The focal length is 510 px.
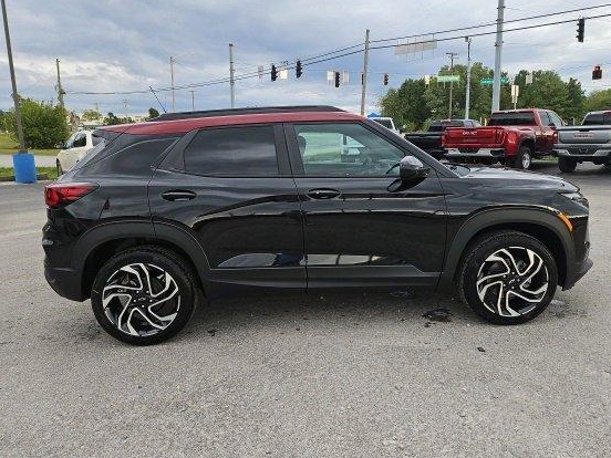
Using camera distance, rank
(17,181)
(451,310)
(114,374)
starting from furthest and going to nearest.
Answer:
1. (17,181)
2. (451,310)
3. (114,374)

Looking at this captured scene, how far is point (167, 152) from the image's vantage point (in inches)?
145

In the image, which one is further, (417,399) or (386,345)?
(386,345)

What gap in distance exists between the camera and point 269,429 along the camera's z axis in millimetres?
2663

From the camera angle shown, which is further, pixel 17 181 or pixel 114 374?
pixel 17 181

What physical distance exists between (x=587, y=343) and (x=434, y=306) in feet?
3.86

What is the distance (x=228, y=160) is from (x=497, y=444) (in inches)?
97.2

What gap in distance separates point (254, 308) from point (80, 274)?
1.44m

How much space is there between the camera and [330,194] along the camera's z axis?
141 inches

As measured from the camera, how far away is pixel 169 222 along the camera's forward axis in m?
3.57

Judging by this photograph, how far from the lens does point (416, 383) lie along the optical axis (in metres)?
3.06

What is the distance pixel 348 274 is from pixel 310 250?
0.33 m

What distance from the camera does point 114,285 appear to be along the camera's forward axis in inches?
142

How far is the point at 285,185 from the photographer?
11.8 feet

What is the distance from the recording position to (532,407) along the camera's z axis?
2756mm

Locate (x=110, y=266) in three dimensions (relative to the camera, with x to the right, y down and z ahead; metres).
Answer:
(-1.37, 0.26, 3.59)

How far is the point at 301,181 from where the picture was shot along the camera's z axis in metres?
3.60

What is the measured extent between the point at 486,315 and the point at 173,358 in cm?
232

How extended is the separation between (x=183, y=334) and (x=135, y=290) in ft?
1.77

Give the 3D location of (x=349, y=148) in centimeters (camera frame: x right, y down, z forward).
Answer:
(32, -60, 372)

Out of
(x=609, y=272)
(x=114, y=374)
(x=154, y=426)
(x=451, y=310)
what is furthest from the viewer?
(x=609, y=272)

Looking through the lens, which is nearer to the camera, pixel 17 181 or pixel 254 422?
pixel 254 422

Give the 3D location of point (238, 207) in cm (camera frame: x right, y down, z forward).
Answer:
(-47, -15, 356)
